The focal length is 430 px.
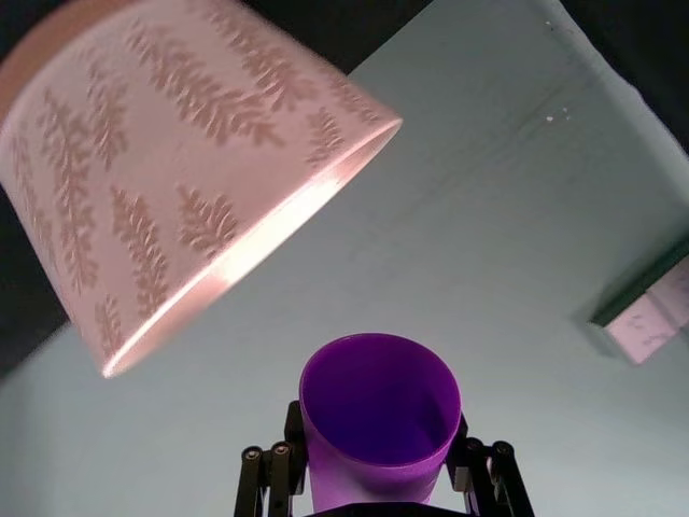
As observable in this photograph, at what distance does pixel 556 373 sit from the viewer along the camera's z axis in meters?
0.519

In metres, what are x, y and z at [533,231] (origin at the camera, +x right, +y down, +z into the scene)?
(0.229, -0.034, 0.510)

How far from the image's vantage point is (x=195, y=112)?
93 mm

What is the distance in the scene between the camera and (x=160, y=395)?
52.7 cm

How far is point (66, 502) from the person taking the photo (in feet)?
1.775

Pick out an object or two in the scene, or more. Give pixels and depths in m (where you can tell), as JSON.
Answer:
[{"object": "leaf-patterned bowl", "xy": [162, 195]}, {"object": "cup", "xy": [380, 408], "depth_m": 0.158}]

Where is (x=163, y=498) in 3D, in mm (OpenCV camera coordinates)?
(-230, 304, 533)

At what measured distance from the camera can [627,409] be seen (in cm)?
52.3

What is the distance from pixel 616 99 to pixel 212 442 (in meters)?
0.646

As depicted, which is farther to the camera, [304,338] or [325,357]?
[304,338]

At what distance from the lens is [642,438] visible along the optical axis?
526 millimetres

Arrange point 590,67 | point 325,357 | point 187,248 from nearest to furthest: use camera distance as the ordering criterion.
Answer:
point 187,248 < point 325,357 < point 590,67

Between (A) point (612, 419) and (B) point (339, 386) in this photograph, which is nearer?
(B) point (339, 386)

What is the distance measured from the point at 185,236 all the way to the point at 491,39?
0.541 m

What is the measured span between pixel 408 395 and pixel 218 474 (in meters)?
0.468

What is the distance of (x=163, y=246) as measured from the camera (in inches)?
3.47

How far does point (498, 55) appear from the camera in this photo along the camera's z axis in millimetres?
510

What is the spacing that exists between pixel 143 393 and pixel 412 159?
0.443 meters
